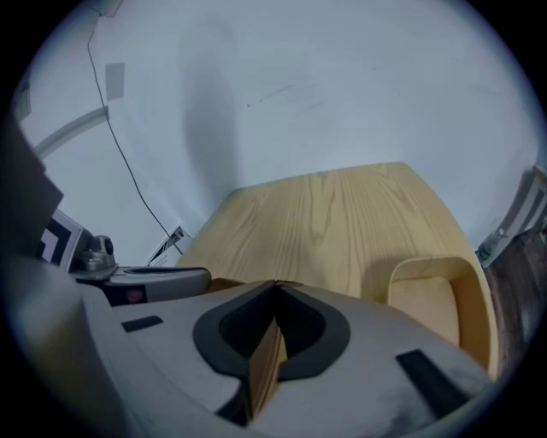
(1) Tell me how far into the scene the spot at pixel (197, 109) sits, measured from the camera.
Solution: ~30.8cm
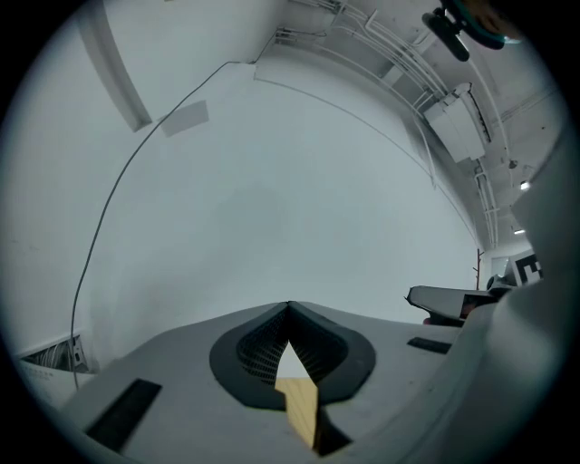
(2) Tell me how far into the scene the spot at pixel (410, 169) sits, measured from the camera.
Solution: ~74.6cm
